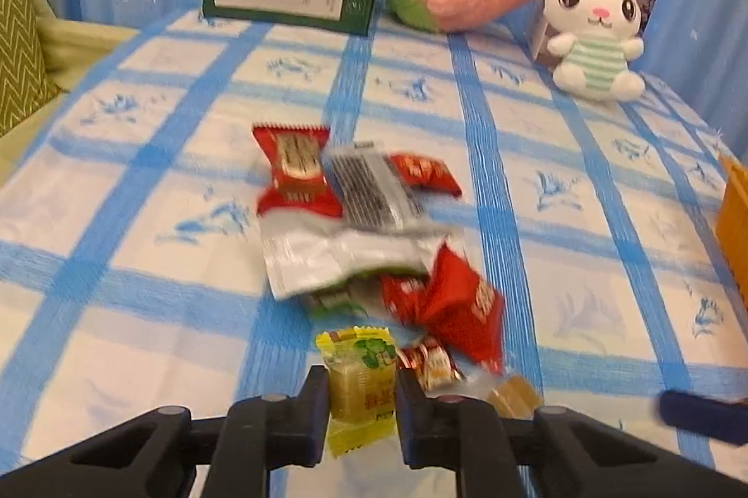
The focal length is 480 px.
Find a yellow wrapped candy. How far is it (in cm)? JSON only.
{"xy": [362, 385], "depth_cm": 14.7}
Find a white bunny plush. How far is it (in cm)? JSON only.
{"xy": [596, 26], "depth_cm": 45.0}
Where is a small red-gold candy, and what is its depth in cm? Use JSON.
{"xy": [431, 363], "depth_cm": 21.3}
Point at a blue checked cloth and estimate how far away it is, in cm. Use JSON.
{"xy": [125, 256], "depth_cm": 23.9}
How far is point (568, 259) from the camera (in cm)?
30.1
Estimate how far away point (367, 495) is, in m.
0.178
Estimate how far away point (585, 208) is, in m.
0.348
